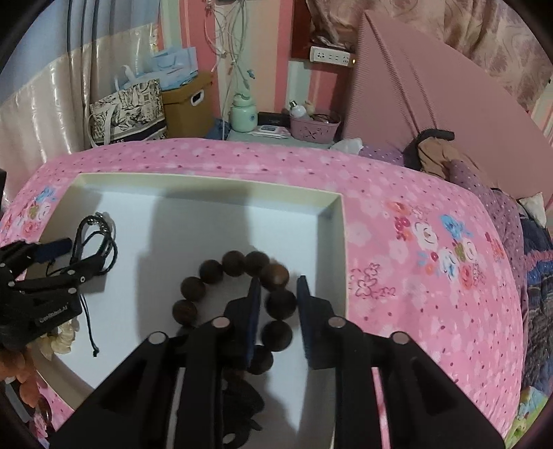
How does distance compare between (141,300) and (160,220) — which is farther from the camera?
(160,220)

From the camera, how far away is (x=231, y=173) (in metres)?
0.226

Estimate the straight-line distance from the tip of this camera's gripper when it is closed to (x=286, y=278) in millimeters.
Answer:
20

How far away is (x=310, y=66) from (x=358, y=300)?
82.8cm

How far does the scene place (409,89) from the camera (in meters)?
0.528

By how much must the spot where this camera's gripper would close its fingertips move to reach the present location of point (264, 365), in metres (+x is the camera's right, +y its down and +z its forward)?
(-0.009, 0.051, -0.016)

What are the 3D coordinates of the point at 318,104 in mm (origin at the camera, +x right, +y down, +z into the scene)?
(174, -512, 774)

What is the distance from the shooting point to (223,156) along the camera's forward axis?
23.7cm

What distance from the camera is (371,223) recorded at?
19.5 cm

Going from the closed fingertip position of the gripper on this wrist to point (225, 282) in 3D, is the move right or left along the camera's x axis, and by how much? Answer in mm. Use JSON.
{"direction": "left", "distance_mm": 43}

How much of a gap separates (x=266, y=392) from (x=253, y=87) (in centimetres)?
92.2

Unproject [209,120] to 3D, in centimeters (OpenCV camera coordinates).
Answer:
(-29.1, -45.7, 80.0)

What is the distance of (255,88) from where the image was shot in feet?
2.410

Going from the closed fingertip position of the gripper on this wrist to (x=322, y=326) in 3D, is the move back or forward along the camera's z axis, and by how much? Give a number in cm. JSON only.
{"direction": "back", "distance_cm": 5.6}

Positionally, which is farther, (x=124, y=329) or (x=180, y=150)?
(x=180, y=150)

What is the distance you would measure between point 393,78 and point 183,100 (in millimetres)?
719

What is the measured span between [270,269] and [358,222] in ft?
0.338

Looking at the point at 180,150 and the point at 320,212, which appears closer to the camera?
the point at 320,212

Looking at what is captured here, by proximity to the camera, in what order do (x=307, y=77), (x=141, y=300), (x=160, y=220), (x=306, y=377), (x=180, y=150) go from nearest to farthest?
(x=306, y=377), (x=141, y=300), (x=160, y=220), (x=180, y=150), (x=307, y=77)

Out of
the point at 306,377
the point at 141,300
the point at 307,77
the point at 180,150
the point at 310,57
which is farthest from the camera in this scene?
the point at 307,77

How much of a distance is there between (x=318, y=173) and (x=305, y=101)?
0.711 meters

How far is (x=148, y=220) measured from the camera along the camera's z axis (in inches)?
7.54

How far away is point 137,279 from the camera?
6.19 inches

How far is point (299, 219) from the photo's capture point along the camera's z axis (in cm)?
20.1

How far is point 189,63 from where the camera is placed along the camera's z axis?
23.63 inches

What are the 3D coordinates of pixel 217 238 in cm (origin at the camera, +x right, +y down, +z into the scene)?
(-5.4, 1.0, 18.6)
